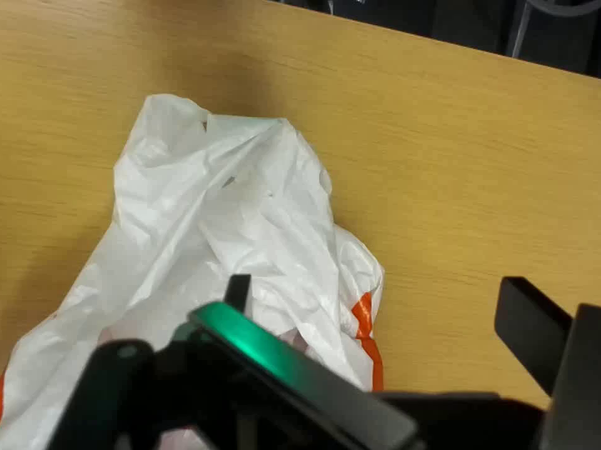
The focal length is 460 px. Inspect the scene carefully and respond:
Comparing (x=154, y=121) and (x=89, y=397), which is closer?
(x=89, y=397)

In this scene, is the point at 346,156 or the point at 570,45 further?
the point at 570,45

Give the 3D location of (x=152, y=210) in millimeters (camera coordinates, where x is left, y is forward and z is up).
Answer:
(95, 293, 9)

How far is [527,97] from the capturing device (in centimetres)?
41.9

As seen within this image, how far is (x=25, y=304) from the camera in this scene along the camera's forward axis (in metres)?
0.336

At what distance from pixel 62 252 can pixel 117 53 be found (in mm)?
151

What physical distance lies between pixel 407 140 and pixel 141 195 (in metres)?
0.226

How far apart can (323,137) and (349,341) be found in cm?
16.2

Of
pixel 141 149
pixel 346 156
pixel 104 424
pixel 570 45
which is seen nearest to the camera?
pixel 104 424

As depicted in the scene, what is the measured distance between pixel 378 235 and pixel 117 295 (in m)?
0.222

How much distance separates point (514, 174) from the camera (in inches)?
16.94

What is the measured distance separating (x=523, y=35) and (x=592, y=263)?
0.933 m

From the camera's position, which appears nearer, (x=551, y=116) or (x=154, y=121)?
(x=154, y=121)

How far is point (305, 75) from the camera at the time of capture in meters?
0.363

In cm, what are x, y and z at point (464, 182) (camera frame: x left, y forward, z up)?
(-14.7, 41.7, 3.8)

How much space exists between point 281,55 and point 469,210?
0.217 meters

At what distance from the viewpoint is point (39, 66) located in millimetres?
313

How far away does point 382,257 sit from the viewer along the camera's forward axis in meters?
0.409

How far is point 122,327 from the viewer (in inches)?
10.67

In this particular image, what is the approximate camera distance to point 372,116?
383mm

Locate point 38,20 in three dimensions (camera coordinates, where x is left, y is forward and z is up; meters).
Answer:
(0.178, 0.309, 0.139)

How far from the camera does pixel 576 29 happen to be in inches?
48.45

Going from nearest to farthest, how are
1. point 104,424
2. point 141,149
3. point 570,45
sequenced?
point 104,424 → point 141,149 → point 570,45
